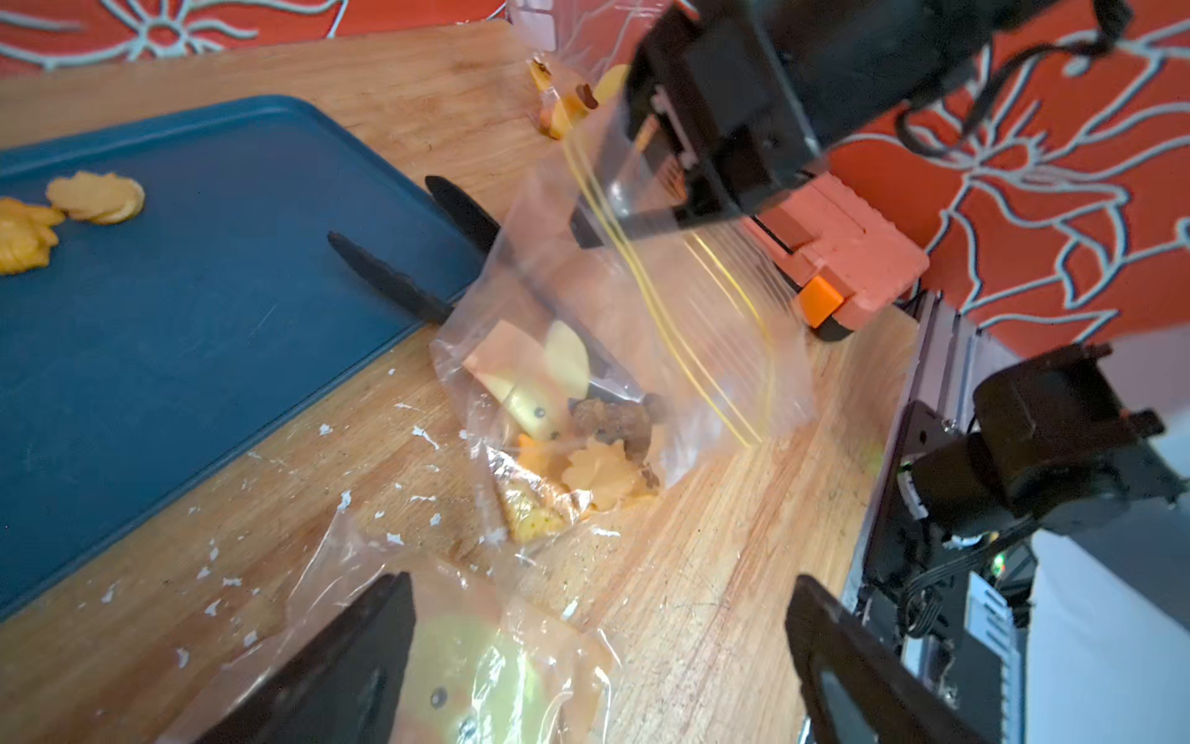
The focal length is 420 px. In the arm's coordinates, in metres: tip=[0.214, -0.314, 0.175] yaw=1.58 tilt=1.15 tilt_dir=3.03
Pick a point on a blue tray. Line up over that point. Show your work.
Blue tray: pixel (196, 318)
Going straight down, the gripper lands at: (521, 657)
Gap right in the picture ≈ -0.221 m
Gap up in the picture ≈ 0.157 m
Picture right, in the arm's axes = (cos(yaw), sin(yaw)) = (cos(1.58), sin(1.58)) = (-0.009, 1.000)
Picture up, in the arm's axes = (-sin(yaw), cos(yaw)) = (-1.000, -0.009)
Move = gap right × picture right + gap up × picture up = -0.221 × (-0.009, 1.000) + 0.157 × (-1.000, -0.009) = (-0.155, -0.222) m
Goal = tip + move = (0.214, -0.314) + (-0.155, -0.222) = (0.059, -0.536) m
Distance to move = √((-0.155)² + (-0.222)²) = 0.271 m
Already lined up (within 0.02 m)? 0.271 ≥ 0.02, so no
